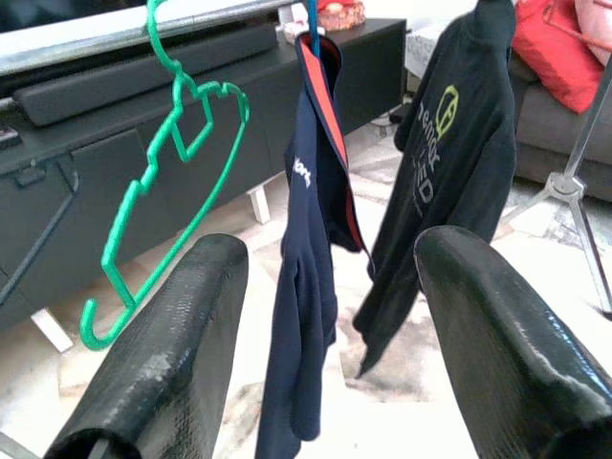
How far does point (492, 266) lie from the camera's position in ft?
0.250

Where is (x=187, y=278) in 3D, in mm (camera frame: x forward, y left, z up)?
(74, 23, -9)

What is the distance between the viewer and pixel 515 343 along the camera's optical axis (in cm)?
6.0

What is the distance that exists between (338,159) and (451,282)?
0.285 meters

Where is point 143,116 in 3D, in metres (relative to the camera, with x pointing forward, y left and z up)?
(0.904, 0.389, 0.269)

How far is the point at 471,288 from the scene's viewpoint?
7.4 centimetres

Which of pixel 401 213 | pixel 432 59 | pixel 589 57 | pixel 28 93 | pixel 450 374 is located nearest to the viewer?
pixel 450 374

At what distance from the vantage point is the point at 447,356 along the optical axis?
0.090 metres

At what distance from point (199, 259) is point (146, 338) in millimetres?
23

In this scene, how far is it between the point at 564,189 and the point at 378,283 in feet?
1.808

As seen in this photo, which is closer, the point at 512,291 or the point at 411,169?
the point at 512,291

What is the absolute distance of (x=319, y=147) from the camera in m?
0.352

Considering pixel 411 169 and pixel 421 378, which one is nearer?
pixel 411 169

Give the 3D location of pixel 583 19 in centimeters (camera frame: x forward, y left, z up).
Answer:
(104.7, -74.5, 57.4)

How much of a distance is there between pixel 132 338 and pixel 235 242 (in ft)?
0.136

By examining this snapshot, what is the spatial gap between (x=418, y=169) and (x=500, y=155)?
224 millimetres

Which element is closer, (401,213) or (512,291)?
(512,291)

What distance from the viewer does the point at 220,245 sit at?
0.295 feet

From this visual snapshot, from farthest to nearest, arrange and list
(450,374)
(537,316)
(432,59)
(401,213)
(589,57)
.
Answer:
(589,57), (401,213), (432,59), (450,374), (537,316)

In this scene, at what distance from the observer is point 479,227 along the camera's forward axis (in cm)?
46.1

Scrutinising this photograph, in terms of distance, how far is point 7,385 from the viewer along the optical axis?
1.015 meters

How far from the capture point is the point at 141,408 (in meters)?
0.061

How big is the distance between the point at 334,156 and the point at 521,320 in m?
0.309
